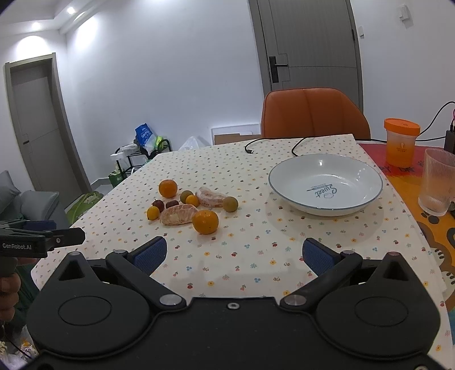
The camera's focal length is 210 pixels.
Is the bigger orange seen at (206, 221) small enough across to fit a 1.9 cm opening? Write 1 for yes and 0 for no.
0
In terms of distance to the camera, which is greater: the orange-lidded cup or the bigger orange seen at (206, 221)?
the orange-lidded cup
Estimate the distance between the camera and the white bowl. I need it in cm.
around 38.7 cm
